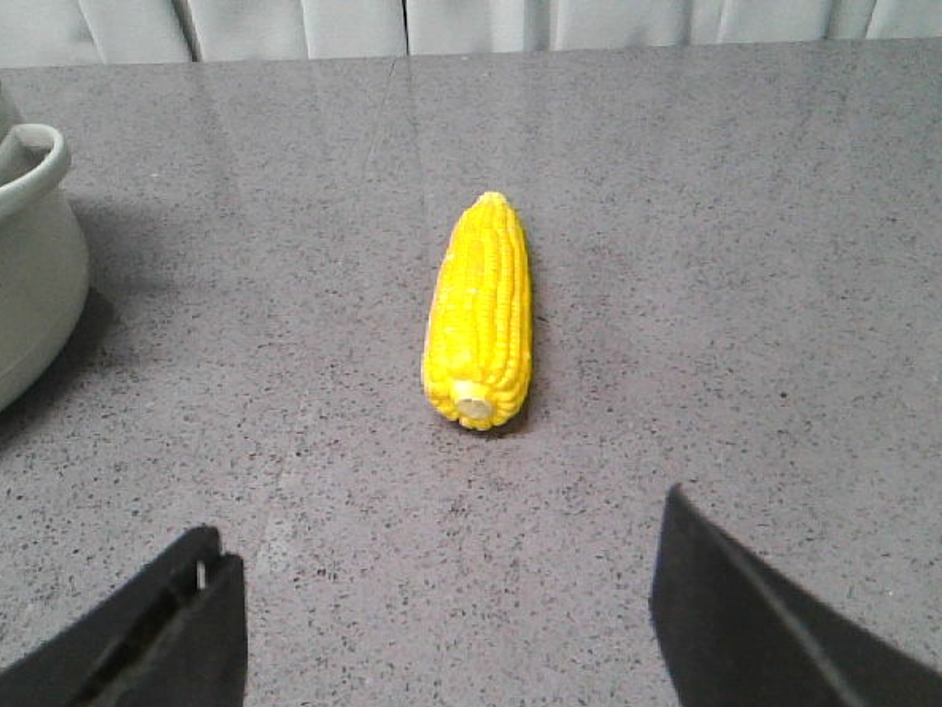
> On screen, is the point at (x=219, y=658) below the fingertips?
yes
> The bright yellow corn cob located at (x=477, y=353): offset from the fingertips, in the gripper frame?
17 mm right, 49 mm down, 234 mm forward
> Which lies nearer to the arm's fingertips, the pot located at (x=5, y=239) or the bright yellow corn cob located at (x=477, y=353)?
bright yellow corn cob
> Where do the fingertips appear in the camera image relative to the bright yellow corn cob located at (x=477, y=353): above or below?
below
